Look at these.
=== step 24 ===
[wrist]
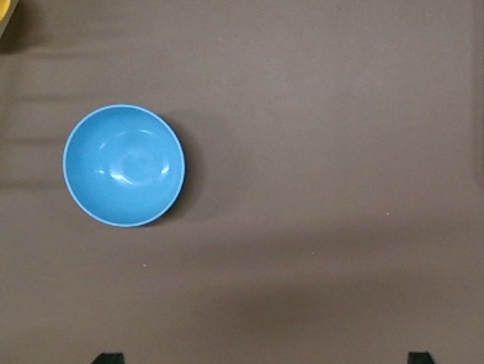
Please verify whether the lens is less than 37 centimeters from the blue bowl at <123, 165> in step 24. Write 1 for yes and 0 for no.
0
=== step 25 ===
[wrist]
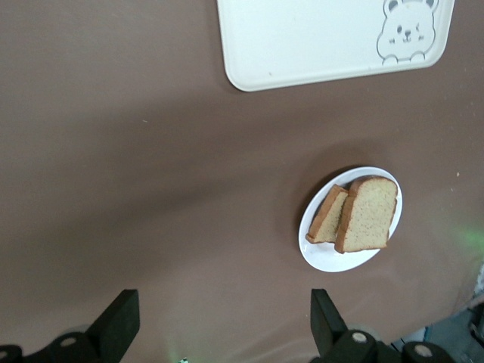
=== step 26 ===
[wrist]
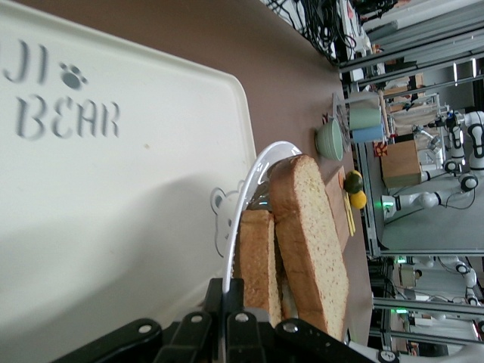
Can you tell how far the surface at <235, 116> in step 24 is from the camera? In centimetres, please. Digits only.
57.0
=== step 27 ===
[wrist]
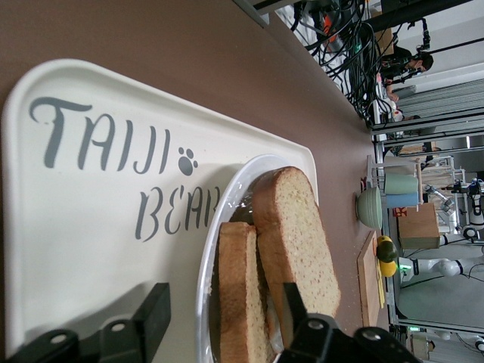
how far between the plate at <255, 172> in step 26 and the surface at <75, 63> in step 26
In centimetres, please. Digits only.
17.0
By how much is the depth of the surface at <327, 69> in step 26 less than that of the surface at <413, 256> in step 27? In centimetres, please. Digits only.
140.5
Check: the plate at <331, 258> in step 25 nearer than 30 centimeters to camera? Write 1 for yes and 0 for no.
0
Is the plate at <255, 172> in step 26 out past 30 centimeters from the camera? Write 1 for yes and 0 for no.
0
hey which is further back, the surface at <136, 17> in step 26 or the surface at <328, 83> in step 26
surface at <328, 83> in step 26
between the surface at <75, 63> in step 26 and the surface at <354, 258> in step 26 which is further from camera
surface at <354, 258> in step 26
